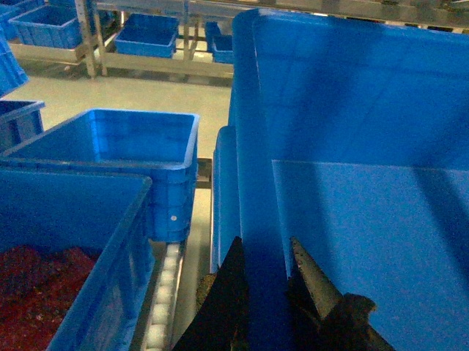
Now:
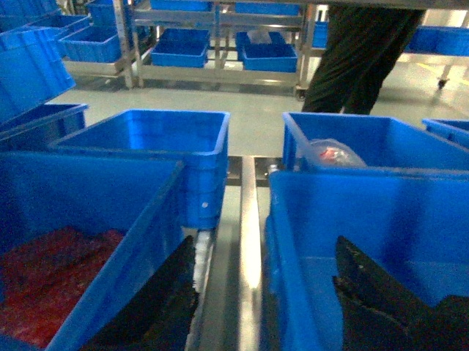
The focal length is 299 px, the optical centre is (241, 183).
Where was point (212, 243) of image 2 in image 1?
[182, 257]
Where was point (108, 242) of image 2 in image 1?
[70, 264]
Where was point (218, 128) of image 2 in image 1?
[187, 132]
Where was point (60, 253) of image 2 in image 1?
[15, 279]
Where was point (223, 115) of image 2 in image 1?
[192, 117]
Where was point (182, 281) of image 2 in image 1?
on the gripper
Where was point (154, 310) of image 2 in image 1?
on the gripper
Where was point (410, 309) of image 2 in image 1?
on the gripper
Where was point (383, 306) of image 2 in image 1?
on the gripper
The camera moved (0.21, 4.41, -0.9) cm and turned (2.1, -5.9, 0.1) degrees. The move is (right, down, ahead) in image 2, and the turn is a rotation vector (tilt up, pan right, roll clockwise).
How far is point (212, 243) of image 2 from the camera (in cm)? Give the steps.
Match in image 1: (182, 257)
Lens distortion: small
With the camera's turn undone = (182, 257) rotated by (-2.1, 5.9, -0.1) degrees = (213, 268)
Shift in y = 268 - 243 = 25 px
Pixels from centre = 268 - 183 = 85 px
Depth = (focal length * move down - pixels from centre * move ahead) / shift = (299 * 4.41 - 85 * (-0.9)) / 25 = (1318.59 - (-76.5)) / 25 = 1395.09 / 25 = 55.8 cm
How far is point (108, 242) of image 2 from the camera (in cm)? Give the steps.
Match in image 1: (70, 264)
Lens distortion: small
With the camera's turn undone = (70, 264) rotated by (-2.1, 5.9, -0.1) degrees = (107, 272)
Shift in y = 272 - 242 = 30 px
Pixels from centre = 272 - 183 = 89 px
Depth = (focal length * move down - pixels from centre * move ahead) / shift = (299 * 4.41 - 89 * (-0.9)) / 30 = (1318.59 - (-80.1)) / 30 = 1398.69 / 30 = 46.6 cm
